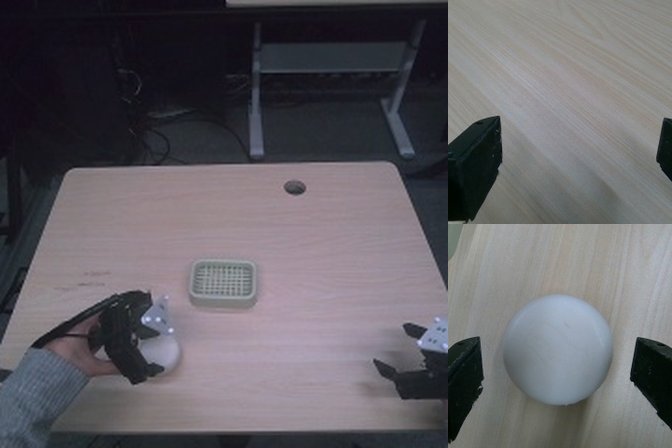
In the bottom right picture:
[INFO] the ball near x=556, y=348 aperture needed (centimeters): 6.2
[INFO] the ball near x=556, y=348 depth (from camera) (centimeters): 11.2
